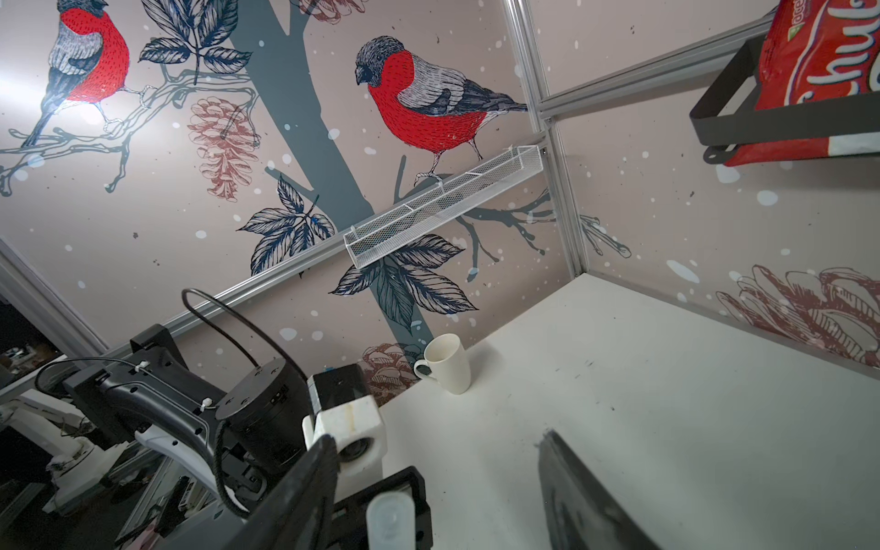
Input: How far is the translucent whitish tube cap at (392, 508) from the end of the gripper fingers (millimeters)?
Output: 28 mm
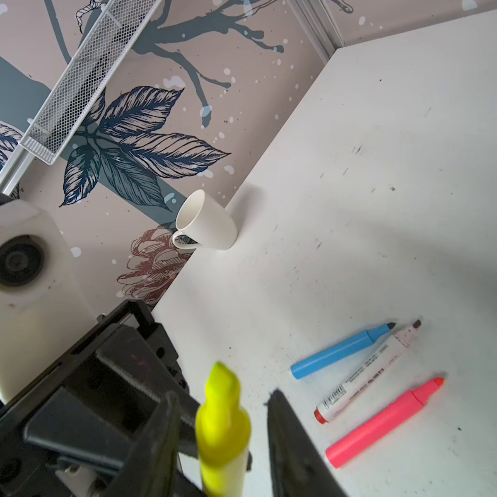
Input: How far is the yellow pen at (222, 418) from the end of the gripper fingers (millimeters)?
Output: 28 mm
